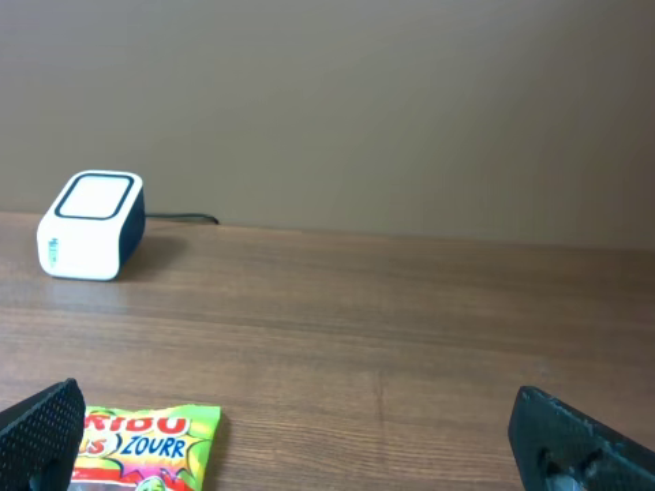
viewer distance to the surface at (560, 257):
63 centimetres.
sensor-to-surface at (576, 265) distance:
62 centimetres.
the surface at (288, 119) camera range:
58 centimetres.
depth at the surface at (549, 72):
57 centimetres.
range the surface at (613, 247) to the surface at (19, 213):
88 centimetres.
